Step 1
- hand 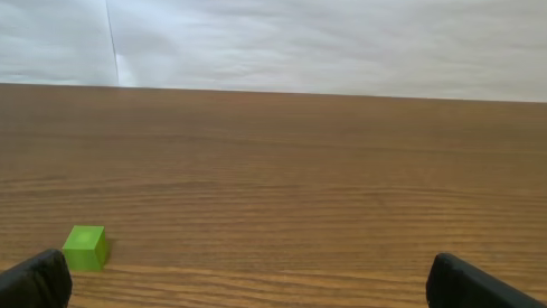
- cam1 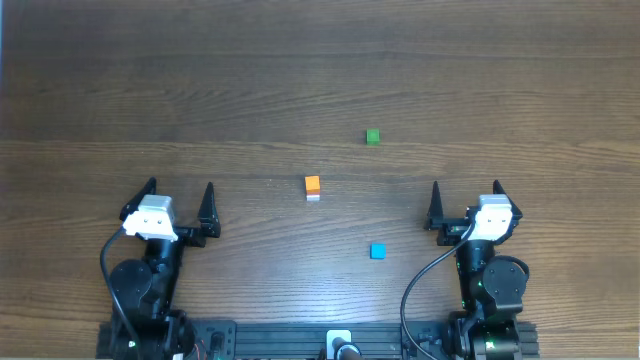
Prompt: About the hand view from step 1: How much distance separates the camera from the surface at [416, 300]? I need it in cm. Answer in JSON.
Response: {"answer_cm": 29.7}

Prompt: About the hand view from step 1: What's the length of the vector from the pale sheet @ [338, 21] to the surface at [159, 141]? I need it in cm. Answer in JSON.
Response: {"answer_cm": 32.9}

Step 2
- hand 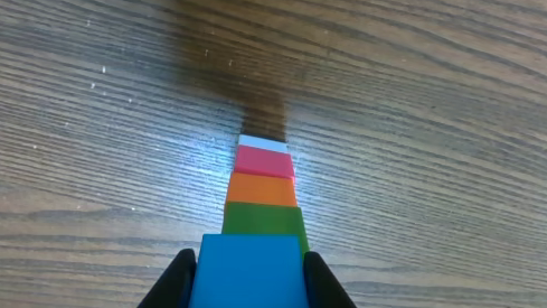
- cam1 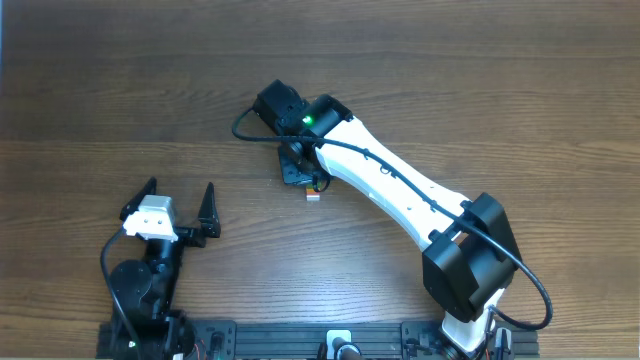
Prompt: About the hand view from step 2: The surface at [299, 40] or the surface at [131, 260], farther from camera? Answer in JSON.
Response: {"answer": "surface at [131, 260]"}

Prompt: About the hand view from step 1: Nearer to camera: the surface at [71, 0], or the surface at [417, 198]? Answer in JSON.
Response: {"answer": "surface at [417, 198]"}

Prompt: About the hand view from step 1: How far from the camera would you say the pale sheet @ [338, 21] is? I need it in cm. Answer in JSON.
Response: {"answer_cm": 57.7}

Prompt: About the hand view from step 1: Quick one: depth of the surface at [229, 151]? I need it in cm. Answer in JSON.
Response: {"answer_cm": 46.8}

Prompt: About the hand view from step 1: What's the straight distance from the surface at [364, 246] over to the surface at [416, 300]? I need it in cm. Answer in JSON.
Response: {"answer_cm": 6.3}

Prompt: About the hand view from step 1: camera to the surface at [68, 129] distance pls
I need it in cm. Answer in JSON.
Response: {"answer_cm": 48.8}

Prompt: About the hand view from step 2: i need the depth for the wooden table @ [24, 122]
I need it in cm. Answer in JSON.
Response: {"answer_cm": 19.0}

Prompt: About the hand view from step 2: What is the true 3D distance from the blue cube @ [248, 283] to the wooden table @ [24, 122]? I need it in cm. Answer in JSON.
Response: {"answer_cm": 17.8}

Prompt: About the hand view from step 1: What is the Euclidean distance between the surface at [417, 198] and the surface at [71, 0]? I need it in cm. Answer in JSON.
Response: {"answer_cm": 56.3}

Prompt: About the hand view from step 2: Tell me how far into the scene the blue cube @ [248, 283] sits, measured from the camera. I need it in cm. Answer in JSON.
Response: {"answer_cm": 7.8}

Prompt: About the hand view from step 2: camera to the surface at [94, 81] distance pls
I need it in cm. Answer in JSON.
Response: {"answer_cm": 18.4}

